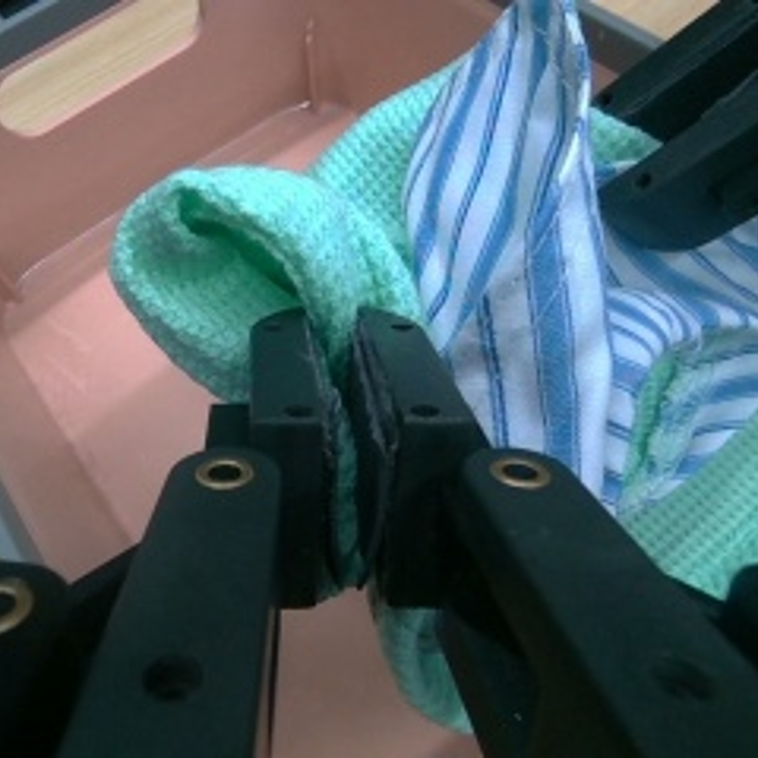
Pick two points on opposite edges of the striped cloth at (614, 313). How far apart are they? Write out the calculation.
Actual size: about 8.3 cm
Opposite edges: (431, 110), (725, 436)
Size in the image = sqrt((725 - 431)^2 + (436 - 110)^2) = 439 px
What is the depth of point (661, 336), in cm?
11.1
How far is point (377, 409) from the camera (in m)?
0.088
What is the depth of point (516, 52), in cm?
11.1
